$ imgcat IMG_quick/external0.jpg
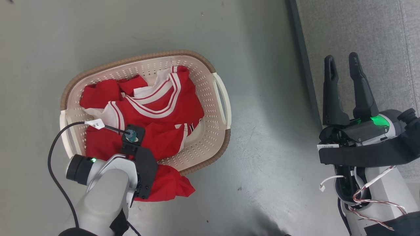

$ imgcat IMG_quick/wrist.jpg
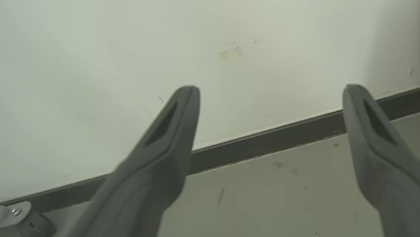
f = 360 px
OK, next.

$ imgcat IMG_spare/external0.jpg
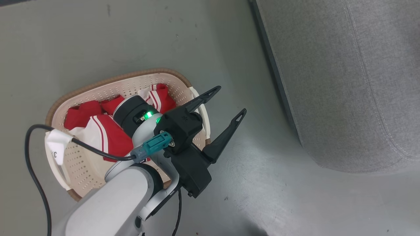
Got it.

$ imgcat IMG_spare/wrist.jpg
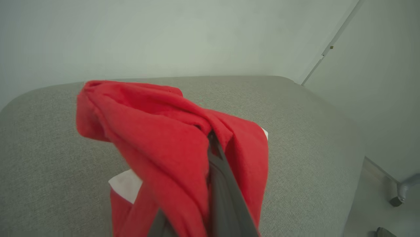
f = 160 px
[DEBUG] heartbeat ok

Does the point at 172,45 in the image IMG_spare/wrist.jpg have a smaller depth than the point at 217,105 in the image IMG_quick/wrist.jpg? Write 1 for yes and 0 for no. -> 1
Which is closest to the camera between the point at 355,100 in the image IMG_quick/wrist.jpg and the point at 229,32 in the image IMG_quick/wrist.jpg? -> point at 355,100 in the image IMG_quick/wrist.jpg
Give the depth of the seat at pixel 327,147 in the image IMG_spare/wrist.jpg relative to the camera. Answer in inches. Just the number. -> 15.0
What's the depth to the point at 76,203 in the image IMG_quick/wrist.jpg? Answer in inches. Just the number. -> 29.1
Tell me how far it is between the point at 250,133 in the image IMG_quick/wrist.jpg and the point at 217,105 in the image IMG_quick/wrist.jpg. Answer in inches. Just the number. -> 3.1
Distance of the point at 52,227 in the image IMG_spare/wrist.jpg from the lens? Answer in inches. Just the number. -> 5.3
